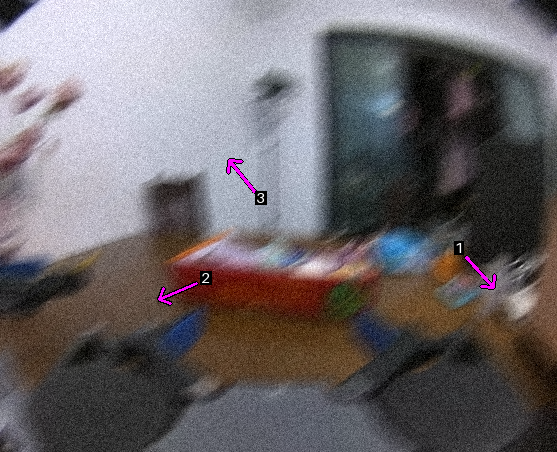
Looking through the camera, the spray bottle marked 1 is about 30.4 cm away.
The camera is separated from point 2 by 41.5 cm.
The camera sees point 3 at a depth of 171.5 cm.
